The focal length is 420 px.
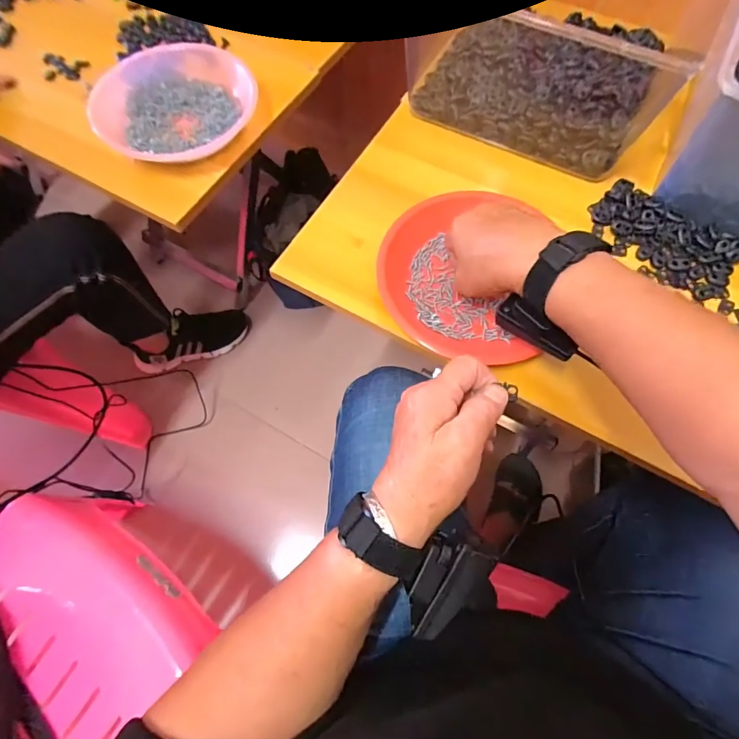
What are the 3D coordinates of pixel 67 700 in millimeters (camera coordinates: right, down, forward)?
(-349, 382, 482)

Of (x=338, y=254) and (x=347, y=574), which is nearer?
(x=347, y=574)

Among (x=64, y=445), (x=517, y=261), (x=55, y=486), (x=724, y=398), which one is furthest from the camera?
(x=64, y=445)

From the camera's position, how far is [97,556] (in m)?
0.535

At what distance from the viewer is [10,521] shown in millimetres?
533

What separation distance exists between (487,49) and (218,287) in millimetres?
737

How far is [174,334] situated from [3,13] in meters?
0.522

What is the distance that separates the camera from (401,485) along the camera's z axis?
0.259 meters

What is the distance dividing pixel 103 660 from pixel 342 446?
1.298 feet

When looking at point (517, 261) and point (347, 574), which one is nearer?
point (347, 574)

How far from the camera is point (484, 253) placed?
13.24 inches

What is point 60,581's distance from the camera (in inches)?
20.66

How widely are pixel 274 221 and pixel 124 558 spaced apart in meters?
0.675

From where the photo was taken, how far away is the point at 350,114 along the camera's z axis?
1.119 metres

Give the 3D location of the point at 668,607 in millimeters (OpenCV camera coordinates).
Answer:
(271, 215, 377)

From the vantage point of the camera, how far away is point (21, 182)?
103.2 cm

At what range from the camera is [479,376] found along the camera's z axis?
277 mm

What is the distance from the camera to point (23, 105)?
0.507 meters

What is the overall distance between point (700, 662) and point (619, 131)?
526 mm

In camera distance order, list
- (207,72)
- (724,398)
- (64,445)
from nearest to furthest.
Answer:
(724,398) < (207,72) < (64,445)

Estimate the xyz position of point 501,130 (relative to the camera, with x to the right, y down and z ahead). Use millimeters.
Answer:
(150, -271, 474)

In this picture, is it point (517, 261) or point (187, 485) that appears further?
point (187, 485)

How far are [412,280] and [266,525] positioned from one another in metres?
0.597
